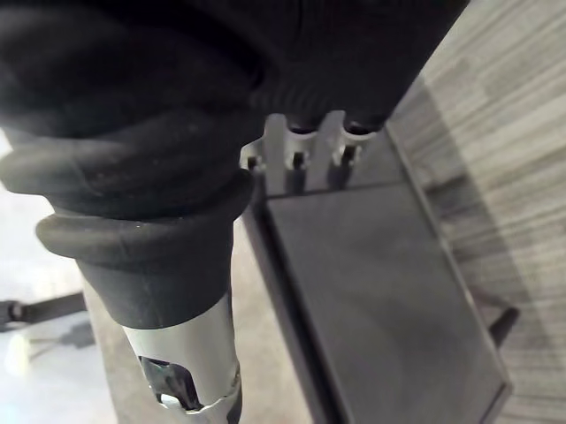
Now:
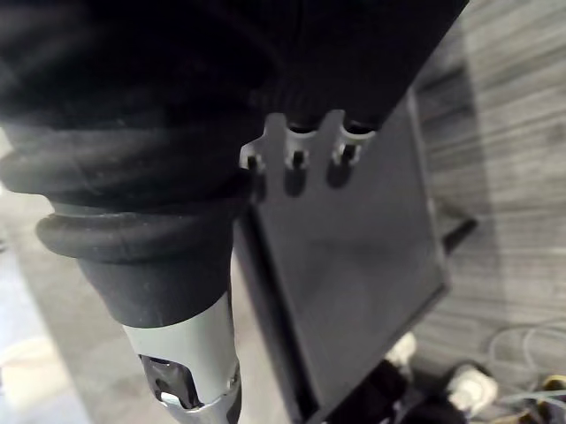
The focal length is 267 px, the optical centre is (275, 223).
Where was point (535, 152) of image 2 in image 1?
[555, 241]
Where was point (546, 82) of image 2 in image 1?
[546, 180]
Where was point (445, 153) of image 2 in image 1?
[467, 244]
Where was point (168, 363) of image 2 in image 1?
on the gripper
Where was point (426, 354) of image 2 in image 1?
out of view
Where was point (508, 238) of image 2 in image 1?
[556, 328]
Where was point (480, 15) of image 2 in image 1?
[470, 133]
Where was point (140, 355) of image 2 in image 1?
on the gripper
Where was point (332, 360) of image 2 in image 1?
out of view
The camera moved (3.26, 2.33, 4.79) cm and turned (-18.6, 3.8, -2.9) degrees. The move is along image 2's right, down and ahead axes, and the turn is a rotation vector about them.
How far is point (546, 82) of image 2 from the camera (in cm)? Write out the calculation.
Same point in image 1: (546, 180)
Lens distortion: too large to triangulate
Depth by eye ≈ 45.3 cm
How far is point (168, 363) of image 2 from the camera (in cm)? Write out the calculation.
Same point in image 1: it moves with the camera, so can't triangulate
Depth by eye ≈ 6.5 cm
